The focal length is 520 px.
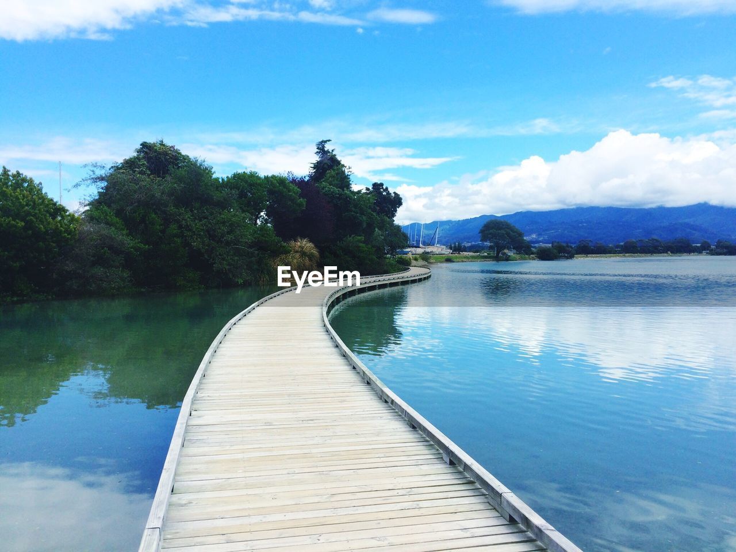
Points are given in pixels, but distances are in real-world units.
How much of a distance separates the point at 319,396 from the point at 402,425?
5.10 ft

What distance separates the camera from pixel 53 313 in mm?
17734

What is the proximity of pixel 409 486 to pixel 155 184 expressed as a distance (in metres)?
25.2

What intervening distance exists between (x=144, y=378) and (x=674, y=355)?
36.8 ft

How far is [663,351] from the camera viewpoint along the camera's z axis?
12266 mm

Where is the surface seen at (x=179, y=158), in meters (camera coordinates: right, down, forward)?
(-12.93, -8.01, 35.78)

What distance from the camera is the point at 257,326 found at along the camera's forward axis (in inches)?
501

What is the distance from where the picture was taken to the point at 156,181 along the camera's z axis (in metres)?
26.9

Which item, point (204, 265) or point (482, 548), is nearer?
point (482, 548)

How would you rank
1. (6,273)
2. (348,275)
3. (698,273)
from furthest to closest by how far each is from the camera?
(698,273), (348,275), (6,273)

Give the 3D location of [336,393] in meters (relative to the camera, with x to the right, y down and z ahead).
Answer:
(-0.42, 1.55, 6.90)

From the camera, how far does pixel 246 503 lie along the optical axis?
12.6ft

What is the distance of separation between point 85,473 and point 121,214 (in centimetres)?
2238

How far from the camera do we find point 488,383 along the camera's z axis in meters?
9.27

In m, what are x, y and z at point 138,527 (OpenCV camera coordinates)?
(-1.97, 2.16, 4.48)

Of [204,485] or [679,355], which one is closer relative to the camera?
[204,485]

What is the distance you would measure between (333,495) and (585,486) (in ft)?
9.35

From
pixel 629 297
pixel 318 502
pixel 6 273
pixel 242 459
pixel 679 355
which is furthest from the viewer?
pixel 629 297

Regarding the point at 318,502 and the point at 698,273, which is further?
the point at 698,273

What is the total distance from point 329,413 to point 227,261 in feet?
70.2

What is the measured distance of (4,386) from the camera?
28.7ft

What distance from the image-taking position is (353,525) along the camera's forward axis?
354 cm

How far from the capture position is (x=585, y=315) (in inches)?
725
